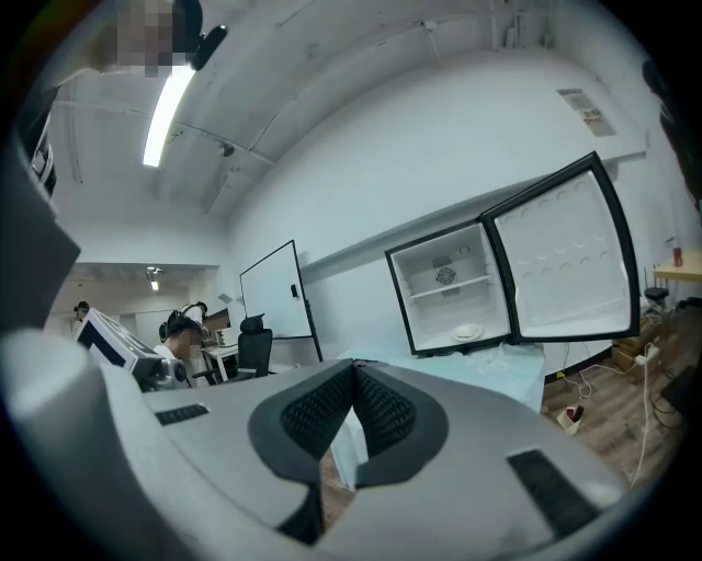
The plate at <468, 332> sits 53 centimetres from the camera.
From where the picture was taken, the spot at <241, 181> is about 200 centimetres away.
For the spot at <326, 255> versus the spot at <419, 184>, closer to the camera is the spot at <419, 184>.
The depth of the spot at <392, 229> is 116 centimetres.
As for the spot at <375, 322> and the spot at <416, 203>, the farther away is the spot at <375, 322>.
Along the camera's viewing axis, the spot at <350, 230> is 132 centimetres out.
